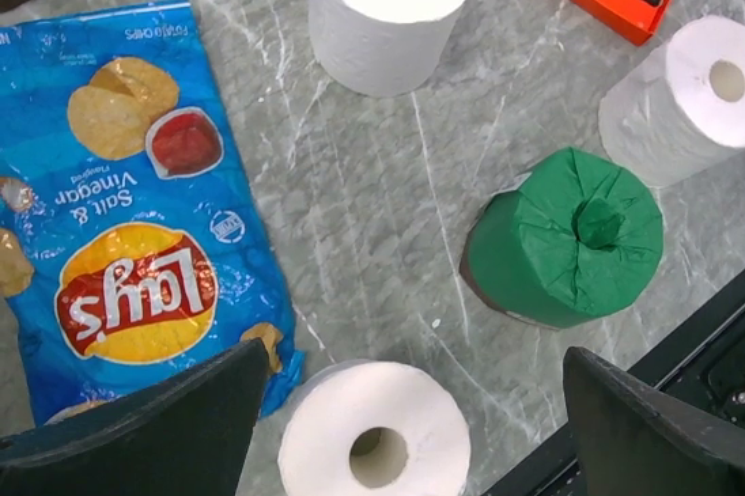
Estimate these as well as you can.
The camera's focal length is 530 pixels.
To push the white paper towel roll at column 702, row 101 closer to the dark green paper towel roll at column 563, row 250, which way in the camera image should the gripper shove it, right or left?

left

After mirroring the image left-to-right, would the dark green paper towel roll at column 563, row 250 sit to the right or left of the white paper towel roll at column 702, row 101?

right

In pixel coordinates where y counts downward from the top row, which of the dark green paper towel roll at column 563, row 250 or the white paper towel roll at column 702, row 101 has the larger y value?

the dark green paper towel roll

